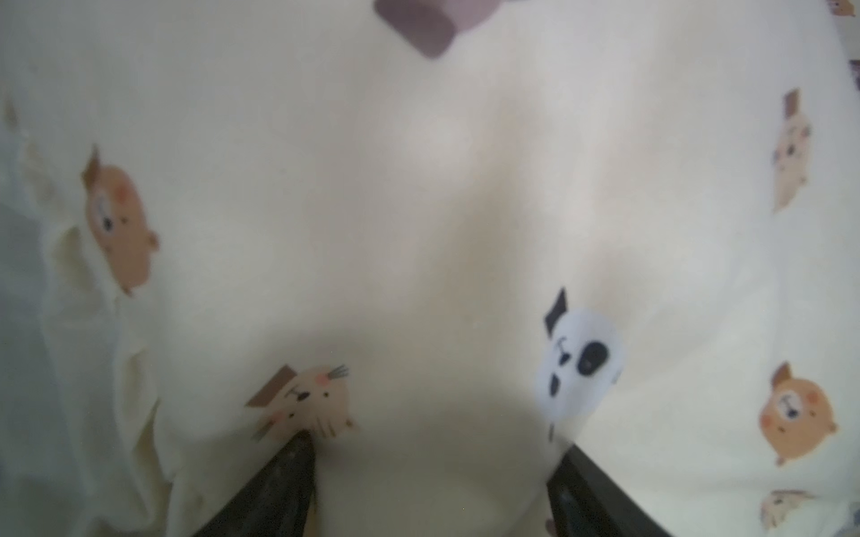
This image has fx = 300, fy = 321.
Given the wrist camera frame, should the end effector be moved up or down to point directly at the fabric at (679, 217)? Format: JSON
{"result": "up"}
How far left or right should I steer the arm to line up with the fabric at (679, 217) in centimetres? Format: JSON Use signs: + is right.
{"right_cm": 6}
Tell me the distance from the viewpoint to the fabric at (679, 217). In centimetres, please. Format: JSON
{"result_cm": 8}
